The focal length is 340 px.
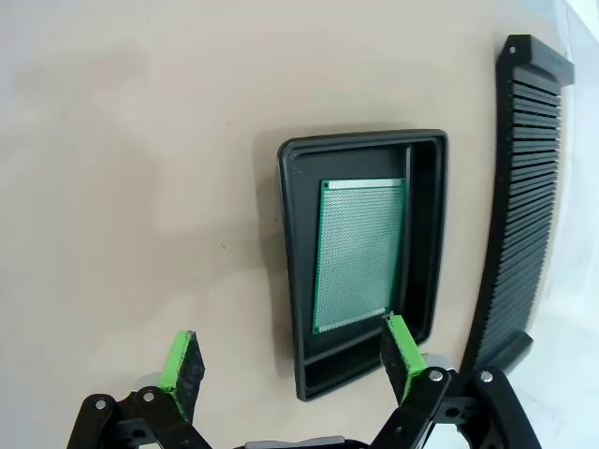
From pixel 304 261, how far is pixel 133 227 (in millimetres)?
112

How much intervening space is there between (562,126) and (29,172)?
2.147 ft

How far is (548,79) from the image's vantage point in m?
0.307

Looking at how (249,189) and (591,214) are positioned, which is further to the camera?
(591,214)

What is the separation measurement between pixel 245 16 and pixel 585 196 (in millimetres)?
1514

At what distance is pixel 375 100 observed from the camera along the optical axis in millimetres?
221

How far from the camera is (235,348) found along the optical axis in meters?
0.220

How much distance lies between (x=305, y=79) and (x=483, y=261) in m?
0.298

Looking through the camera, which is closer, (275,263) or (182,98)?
(182,98)

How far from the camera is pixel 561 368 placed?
1.178 meters

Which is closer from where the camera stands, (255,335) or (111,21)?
(111,21)

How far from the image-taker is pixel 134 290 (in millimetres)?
175

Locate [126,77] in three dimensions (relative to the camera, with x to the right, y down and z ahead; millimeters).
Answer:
(-87, -77, 144)

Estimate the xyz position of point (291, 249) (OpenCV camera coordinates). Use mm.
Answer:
(-4, 11, 185)

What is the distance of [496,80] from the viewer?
0.289 meters

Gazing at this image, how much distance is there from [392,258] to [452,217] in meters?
0.085

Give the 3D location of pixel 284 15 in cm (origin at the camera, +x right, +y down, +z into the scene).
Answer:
(-0.8, -12.7, 17.3)

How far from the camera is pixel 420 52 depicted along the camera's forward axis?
230 millimetres

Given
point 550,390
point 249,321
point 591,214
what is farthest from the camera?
point 550,390

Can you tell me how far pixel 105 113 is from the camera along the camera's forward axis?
144 millimetres

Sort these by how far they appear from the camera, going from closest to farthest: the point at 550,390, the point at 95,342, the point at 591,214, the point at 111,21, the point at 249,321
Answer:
1. the point at 111,21
2. the point at 95,342
3. the point at 249,321
4. the point at 591,214
5. the point at 550,390

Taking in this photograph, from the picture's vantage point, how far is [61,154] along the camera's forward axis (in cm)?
13.8

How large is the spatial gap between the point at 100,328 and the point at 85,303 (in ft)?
0.061
